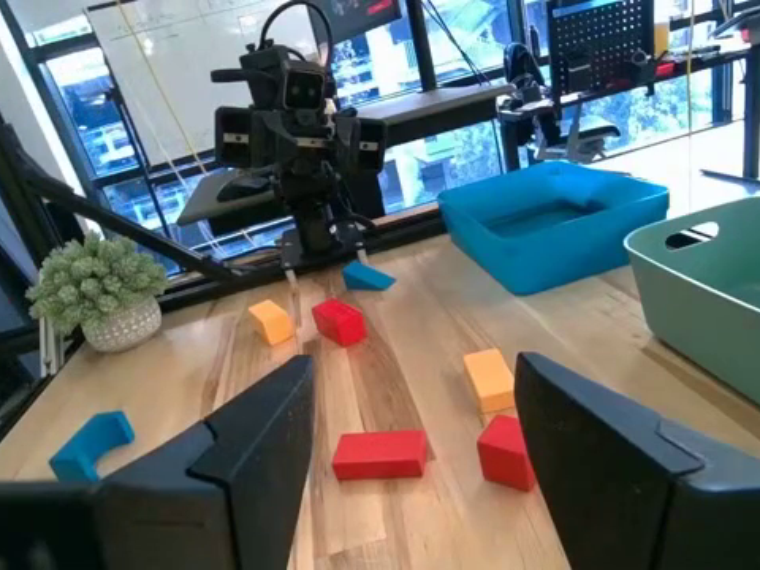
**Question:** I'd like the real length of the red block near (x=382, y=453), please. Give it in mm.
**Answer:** It measures roughly 61 mm.

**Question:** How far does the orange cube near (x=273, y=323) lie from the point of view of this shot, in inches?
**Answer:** The camera is 21.9 in from the orange cube near (x=273, y=323).

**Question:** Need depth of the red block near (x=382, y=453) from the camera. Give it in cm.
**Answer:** 33.9 cm, roughly.

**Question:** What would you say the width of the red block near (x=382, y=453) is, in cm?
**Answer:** Roughly 2.9 cm.

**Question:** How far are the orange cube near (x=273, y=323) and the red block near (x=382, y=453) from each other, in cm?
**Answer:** I'd say 25.6 cm.

